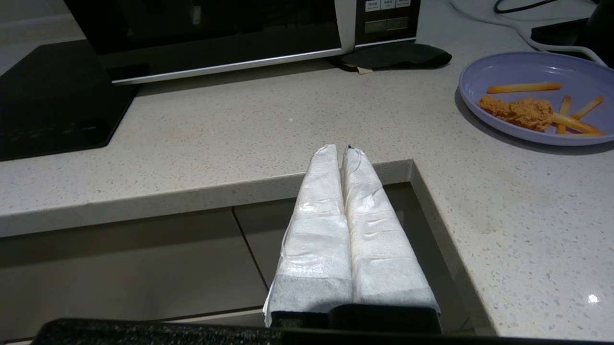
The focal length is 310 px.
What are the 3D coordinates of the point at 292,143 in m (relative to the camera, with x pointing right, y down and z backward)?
(-0.019, -0.039, -0.388)

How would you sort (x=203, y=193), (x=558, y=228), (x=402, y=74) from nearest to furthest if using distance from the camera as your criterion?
1. (x=558, y=228)
2. (x=203, y=193)
3. (x=402, y=74)

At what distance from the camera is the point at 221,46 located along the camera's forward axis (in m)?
0.474

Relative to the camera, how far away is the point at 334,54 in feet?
1.607

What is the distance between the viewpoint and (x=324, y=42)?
478mm

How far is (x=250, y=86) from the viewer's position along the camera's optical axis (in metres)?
0.505

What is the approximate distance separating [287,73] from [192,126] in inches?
7.23

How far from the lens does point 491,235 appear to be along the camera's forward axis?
265 mm

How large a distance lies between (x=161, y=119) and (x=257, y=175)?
0.214m

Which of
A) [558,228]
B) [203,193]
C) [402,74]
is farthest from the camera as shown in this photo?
[402,74]

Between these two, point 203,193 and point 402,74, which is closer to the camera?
point 203,193

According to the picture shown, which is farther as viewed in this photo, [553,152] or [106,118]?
[106,118]

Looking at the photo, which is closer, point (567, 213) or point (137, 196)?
point (567, 213)

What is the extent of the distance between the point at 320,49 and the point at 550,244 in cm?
38.9

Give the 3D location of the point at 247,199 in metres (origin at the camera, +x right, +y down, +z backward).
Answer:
(-0.067, 0.028, -0.348)

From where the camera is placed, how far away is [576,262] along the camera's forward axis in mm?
238

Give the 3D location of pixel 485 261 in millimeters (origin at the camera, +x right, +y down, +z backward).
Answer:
(144, 71, -249)

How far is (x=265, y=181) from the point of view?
0.340 m

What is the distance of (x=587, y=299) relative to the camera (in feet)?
0.713

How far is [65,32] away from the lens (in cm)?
70.9

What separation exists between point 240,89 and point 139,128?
0.162m

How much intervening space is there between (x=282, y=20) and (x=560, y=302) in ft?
1.474

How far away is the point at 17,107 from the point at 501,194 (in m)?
0.745
